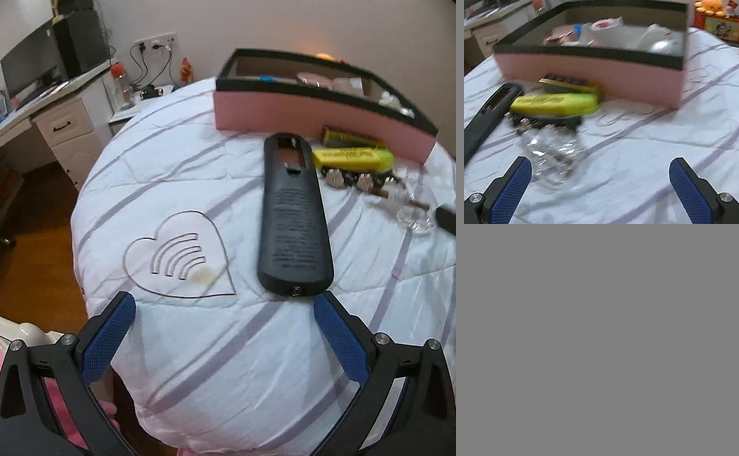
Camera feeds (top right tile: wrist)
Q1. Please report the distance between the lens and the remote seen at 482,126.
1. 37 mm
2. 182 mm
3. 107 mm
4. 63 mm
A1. 2

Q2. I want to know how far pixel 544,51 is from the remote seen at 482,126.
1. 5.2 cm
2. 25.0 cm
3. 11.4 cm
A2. 3

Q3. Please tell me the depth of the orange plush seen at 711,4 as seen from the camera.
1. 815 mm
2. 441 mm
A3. 1

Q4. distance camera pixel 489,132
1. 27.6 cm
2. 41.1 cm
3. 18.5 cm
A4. 3

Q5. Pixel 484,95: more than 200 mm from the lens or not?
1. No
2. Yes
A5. 2

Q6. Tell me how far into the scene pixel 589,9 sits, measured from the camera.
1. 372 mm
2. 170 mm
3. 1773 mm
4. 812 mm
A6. 1

